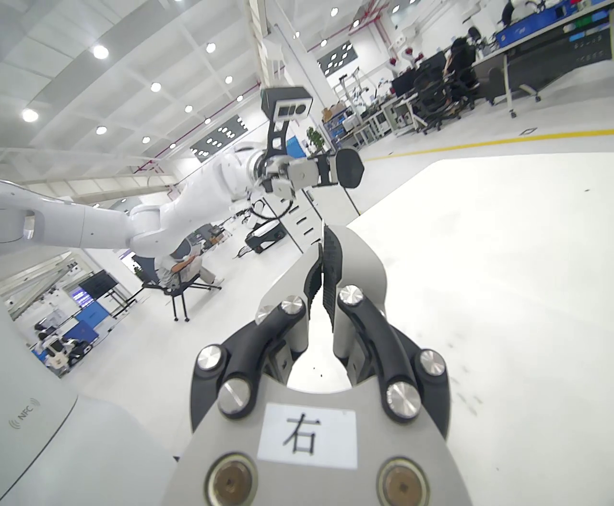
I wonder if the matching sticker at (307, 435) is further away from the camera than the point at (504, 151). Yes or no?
No

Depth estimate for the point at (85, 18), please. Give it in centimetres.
Approx. 217.8 cm

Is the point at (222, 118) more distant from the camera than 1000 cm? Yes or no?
No

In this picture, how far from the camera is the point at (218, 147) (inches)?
Approx. 242.3 in

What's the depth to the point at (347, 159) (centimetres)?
Approx. 32.1 cm

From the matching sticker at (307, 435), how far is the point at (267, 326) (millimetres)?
Approx. 37 mm

